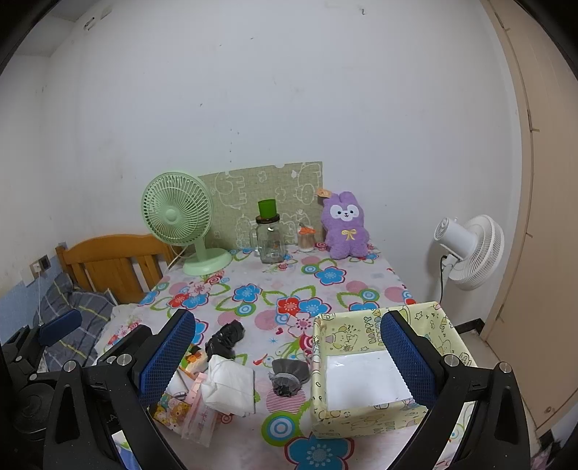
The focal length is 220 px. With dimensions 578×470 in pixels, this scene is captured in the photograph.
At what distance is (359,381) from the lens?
10.48 inches

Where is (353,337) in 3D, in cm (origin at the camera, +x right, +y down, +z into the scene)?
(9.7, 15.1, 30.0)

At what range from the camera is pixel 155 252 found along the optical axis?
79.3 centimetres

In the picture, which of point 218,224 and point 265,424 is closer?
point 265,424

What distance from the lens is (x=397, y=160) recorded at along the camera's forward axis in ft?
2.303

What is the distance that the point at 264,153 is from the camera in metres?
0.711

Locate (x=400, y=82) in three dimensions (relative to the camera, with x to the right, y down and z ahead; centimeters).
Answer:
(40.1, -56.0, 59.8)

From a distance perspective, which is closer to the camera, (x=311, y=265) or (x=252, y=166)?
(x=311, y=265)

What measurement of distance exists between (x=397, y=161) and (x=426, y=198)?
0.194 m

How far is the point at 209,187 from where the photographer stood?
0.750 m

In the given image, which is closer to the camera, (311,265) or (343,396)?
(343,396)

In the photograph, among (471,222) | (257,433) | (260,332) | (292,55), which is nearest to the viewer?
(257,433)

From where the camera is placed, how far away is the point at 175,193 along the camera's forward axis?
1.724 ft

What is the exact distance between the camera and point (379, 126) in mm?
665

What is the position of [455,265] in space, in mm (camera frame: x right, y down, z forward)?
(617, 101, 655)

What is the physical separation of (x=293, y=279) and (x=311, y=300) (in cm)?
10.8

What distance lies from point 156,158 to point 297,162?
52.7 cm

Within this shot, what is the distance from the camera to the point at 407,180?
0.725 metres

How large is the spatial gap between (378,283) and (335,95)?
0.604 metres

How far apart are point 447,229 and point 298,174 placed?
0.542 m

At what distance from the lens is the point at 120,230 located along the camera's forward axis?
79.7cm

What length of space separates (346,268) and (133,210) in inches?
33.41

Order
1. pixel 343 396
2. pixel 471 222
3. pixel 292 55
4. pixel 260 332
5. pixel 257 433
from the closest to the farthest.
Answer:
pixel 257 433 < pixel 343 396 < pixel 260 332 < pixel 292 55 < pixel 471 222
